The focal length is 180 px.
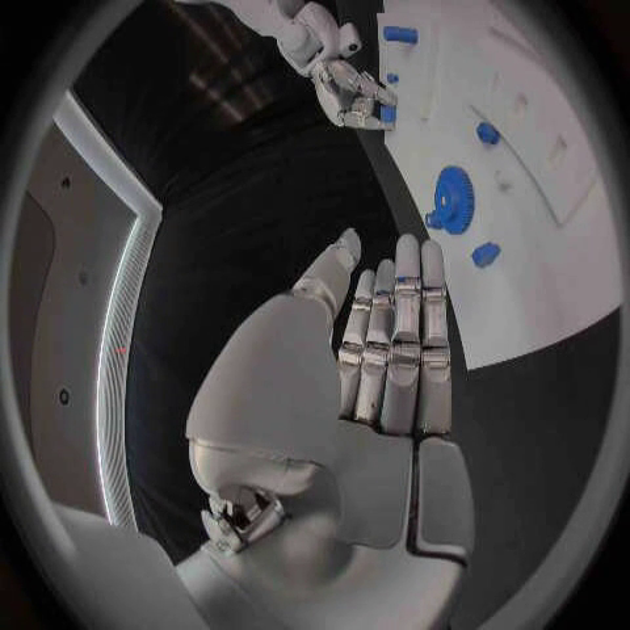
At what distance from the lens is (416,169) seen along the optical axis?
0.716ft

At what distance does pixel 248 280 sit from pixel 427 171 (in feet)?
2.516

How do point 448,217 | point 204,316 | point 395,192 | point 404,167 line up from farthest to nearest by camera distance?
point 204,316 > point 395,192 > point 404,167 > point 448,217

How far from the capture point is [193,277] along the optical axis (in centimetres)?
86.8

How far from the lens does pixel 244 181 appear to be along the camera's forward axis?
103.1 cm

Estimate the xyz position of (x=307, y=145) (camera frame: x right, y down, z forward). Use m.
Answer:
(-0.075, -0.943, 1.037)

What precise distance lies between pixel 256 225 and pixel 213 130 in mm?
882

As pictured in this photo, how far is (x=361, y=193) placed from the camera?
82.7cm

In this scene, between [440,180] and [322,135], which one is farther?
[322,135]

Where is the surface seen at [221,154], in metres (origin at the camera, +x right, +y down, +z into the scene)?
(-0.835, -1.099, 1.169)

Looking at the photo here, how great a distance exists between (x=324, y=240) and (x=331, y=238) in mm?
31

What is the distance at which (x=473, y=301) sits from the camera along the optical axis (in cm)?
15.5

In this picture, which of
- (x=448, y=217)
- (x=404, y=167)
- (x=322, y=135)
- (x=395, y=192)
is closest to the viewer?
(x=448, y=217)

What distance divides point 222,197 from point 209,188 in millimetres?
251

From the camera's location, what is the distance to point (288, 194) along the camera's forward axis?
0.906m

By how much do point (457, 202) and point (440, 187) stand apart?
0.030 m

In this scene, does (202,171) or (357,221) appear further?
(202,171)

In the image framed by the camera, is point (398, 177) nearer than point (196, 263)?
Yes

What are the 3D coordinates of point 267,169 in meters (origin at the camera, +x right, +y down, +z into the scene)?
(-0.343, -0.770, 1.022)

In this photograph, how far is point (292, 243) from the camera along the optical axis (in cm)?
80.5

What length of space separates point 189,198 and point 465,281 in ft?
5.772

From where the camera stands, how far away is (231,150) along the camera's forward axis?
3.846 feet

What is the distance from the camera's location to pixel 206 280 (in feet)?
2.761
